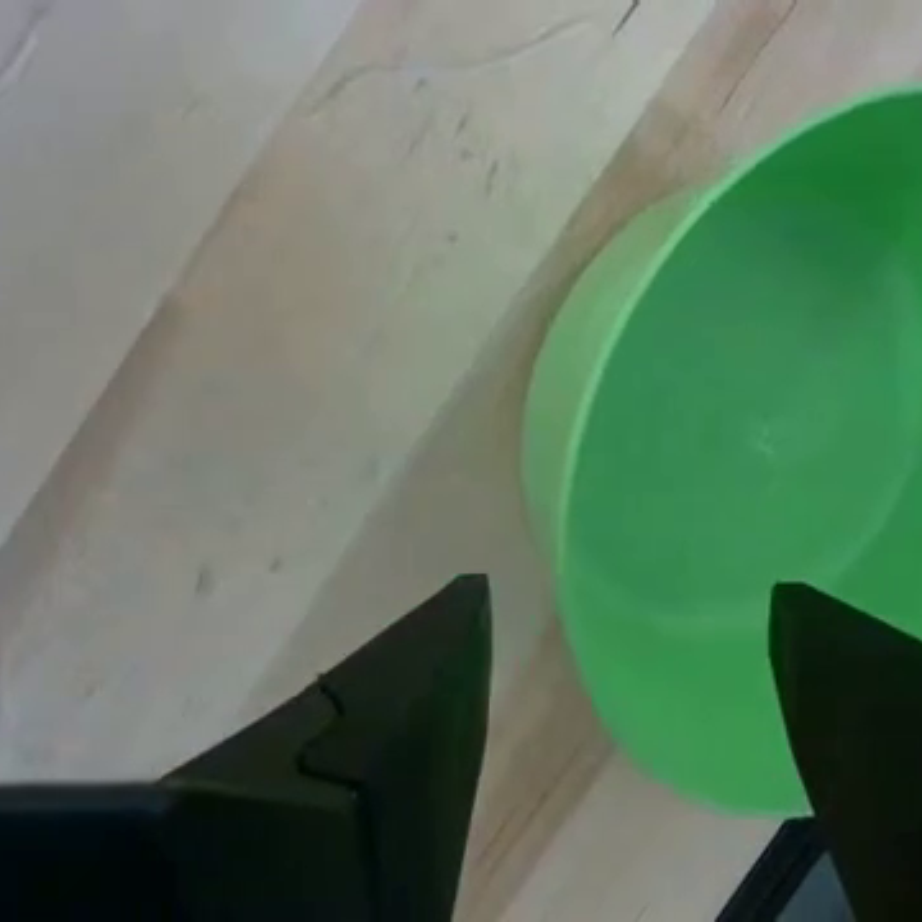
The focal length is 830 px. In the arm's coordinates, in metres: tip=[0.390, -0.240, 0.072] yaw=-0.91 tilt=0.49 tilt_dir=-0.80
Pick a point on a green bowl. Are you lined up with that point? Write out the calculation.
Green bowl: pixel (843, 398)
Where the gripper would land: (477, 500)
Gap right in the image ≈ 0.082 m
Gap up in the image ≈ 0.013 m
Image right, in the arm's axes = (cos(yaw), sin(yaw)) = (cos(-0.91), sin(-0.91)) = (0.614, -0.790)
Image up, in the arm's axes = (-sin(yaw), cos(yaw)) = (0.790, 0.614)
Move = gap right × image right + gap up × image up = 0.082 × (0.614, -0.790) + 0.013 × (0.790, 0.614) = (0.061, -0.057) m
Goal = tip + move = (0.390, -0.240) + (0.061, -0.057) = (0.451, -0.297) m
Distance to move = √(0.061² + (-0.057)²) = 0.083 m
Lined up (within 0.02 m)? 0.083 ≥ 0.02, so no
